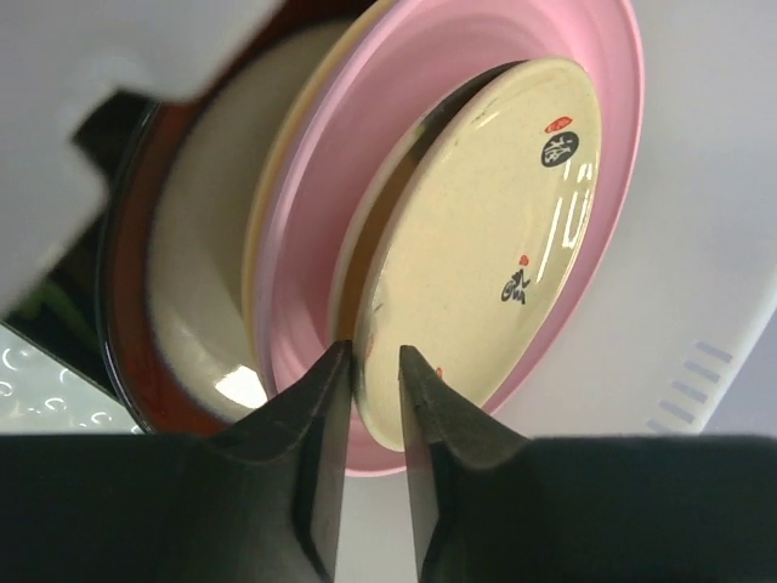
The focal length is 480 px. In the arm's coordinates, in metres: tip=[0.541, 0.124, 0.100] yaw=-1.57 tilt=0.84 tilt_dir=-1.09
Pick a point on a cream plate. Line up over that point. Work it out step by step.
Cream plate: at (470, 266)
Spot straight below the gripper: (374, 353)
Gap right in the image ~ 0.039 m
Gap up in the image ~ 0.018 m
Image right, in the arm's axes = (cos(yaw), sin(yaw)) = (cos(-1.57), sin(-1.57)) = (0.001, -1.000)
Image up, in the arm's axes = (-sin(yaw), cos(yaw)) = (1.000, 0.001)
Move = gap right * image right + gap up * image up = 0.039 * (0.001, -1.000) + 0.018 * (1.000, 0.001) = (0.018, -0.039) m
New position = tip + move = (0.541, 0.124) + (0.018, -0.039) = (0.559, 0.085) m
Distance to move = sqrt(0.018**2 + (-0.039)**2) = 0.043 m
Lined up before the move (within 0.02 m)? 0.043 >= 0.02, so no
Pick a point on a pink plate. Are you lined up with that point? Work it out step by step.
Pink plate: at (427, 45)
Spot straight below the gripper: (374, 353)
Gap right in the image ~ 0.026 m
Gap up in the image ~ 0.084 m
Image right, in the arm's axes = (cos(yaw), sin(yaw)) = (cos(-1.57), sin(-1.57)) = (0.001, -1.000)
Image up, in the arm's axes = (-sin(yaw), cos(yaw)) = (1.000, 0.001)
Move = gap right * image right + gap up * image up = 0.026 * (0.001, -1.000) + 0.084 * (1.000, 0.001) = (0.084, -0.026) m
New position = tip + move = (0.541, 0.124) + (0.084, -0.026) = (0.625, 0.098) m
Distance to move = sqrt(0.084**2 + (-0.026)**2) = 0.088 m
Lined up (within 0.02 m)? 0.088 >= 0.02, so no
